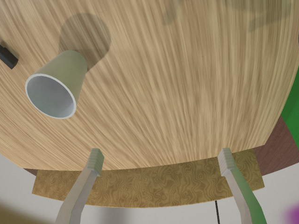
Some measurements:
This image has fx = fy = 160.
distance camera the cup at (52, 91)
Tell me briefly. Answer: Close to 19.5 centimetres.
distance camera the point at (231, 14)
Tell me briefly. Answer: Close to 14.9 centimetres.
distance camera the point at (219, 9)
Tell me briefly. Answer: Close to 14.7 centimetres.
distance camera the plug at (5, 55)
Tell me briefly. Answer: Close to 16.9 centimetres.
distance camera the point at (221, 145)
Tell me briefly. Answer: Close to 37.7 centimetres.
